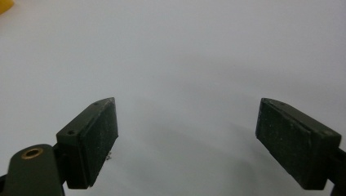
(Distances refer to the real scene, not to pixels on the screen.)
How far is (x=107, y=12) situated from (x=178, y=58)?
0.381ft

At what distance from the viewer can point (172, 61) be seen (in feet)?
0.512

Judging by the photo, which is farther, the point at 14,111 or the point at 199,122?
the point at 14,111

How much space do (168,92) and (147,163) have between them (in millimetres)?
56

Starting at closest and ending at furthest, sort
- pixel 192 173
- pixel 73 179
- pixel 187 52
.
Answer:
1. pixel 73 179
2. pixel 192 173
3. pixel 187 52

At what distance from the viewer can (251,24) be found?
0.165m

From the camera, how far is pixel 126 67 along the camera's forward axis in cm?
15.9

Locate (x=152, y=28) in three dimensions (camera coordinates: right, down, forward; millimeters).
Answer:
(-21, -71, 181)

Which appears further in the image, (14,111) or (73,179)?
(14,111)

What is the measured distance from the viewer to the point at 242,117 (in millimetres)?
124

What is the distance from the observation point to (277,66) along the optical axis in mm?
139

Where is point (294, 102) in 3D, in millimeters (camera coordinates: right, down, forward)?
(86, 3, 124)

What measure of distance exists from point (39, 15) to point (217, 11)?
224mm

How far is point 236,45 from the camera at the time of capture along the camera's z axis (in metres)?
0.156

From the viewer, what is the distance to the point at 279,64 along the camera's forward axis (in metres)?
0.140

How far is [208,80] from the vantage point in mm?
142

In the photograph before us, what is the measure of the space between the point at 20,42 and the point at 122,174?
204 millimetres
